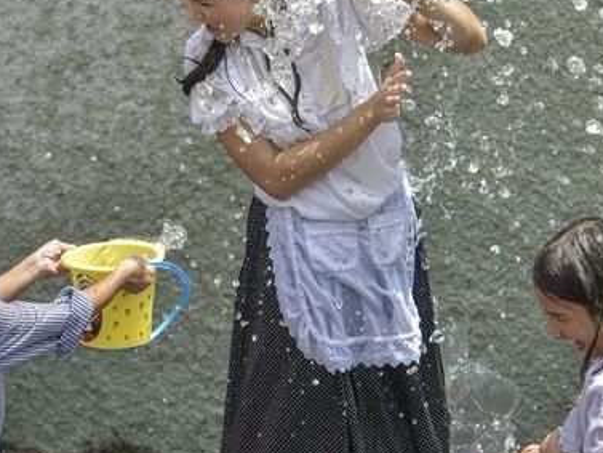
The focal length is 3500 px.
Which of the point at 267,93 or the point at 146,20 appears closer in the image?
the point at 267,93

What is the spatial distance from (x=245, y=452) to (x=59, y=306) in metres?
0.86

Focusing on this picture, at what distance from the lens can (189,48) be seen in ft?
24.0

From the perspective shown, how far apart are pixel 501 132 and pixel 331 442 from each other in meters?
1.54

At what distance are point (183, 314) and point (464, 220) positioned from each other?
964 millimetres

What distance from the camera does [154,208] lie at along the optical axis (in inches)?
367

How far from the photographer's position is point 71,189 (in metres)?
9.49

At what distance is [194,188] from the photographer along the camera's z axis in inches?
363

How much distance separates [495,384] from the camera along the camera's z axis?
8819mm

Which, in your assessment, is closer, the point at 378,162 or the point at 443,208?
the point at 378,162

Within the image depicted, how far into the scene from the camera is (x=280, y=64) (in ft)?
23.5

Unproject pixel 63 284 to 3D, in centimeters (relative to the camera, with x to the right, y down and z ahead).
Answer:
(-65, 16, 961)

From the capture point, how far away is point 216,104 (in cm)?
713

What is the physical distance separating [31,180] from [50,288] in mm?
304

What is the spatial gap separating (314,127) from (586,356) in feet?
3.08

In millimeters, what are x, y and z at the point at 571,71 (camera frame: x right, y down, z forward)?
(655, -376, 8502)

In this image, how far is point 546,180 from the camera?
8605 mm

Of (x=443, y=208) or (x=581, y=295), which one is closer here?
(x=581, y=295)

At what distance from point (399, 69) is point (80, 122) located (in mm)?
2758

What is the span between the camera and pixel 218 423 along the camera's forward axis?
9.42 meters

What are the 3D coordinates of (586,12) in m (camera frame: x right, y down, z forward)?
(0.69, -0.52, 8.45)
